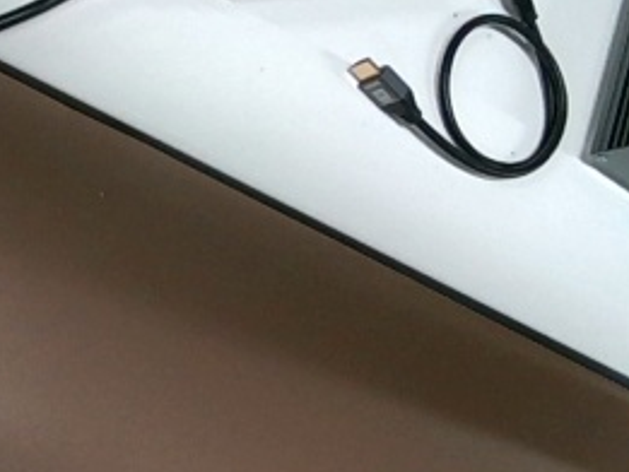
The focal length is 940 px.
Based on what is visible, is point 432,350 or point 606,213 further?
point 606,213

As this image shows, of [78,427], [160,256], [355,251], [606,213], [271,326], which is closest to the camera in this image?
[78,427]

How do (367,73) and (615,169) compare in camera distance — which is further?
(615,169)

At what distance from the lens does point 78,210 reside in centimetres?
37.7

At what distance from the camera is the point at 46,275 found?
0.37m

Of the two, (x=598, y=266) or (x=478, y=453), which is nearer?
(x=478, y=453)

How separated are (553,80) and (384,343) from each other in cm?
18.2

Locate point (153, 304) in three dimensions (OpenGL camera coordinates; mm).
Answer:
(-68, -29, -392)

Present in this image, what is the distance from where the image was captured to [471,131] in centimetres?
50.0

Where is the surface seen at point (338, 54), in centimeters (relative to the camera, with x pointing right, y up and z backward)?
(1.1, 8.9, -45.9)

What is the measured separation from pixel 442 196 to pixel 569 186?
0.292 ft

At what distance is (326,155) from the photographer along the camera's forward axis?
450 mm

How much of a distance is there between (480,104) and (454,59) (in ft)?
0.10

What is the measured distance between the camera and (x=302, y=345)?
43.0 cm

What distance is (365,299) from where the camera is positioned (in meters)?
0.45

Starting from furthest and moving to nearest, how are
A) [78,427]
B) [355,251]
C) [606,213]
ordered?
[606,213], [355,251], [78,427]

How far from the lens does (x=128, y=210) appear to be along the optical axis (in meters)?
0.39

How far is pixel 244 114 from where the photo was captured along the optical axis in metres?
0.43

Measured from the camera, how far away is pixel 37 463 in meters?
0.36

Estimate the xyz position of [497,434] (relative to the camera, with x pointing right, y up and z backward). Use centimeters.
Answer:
(8.7, -9.6, -48.6)

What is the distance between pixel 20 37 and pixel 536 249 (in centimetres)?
29.1

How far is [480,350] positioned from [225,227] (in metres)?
0.15

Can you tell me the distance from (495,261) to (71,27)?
24.7 cm
